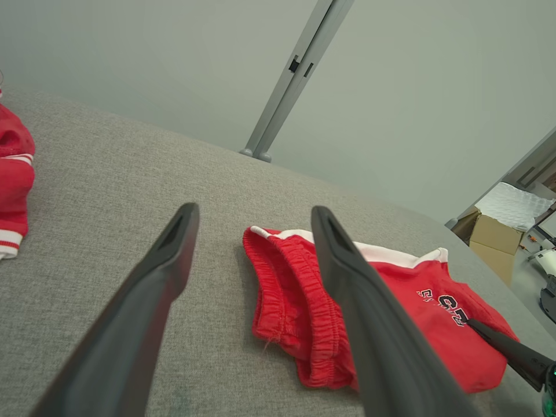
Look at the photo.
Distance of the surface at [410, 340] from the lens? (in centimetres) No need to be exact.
Depth: 7 centimetres.
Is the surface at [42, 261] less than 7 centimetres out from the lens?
No.
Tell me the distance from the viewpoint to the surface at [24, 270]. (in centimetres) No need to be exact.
14 centimetres.
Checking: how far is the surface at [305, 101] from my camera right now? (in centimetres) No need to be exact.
About 68 centimetres.
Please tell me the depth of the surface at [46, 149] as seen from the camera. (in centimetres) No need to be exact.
21 centimetres from the camera.
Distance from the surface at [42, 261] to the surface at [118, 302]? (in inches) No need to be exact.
Looks like 5 inches.
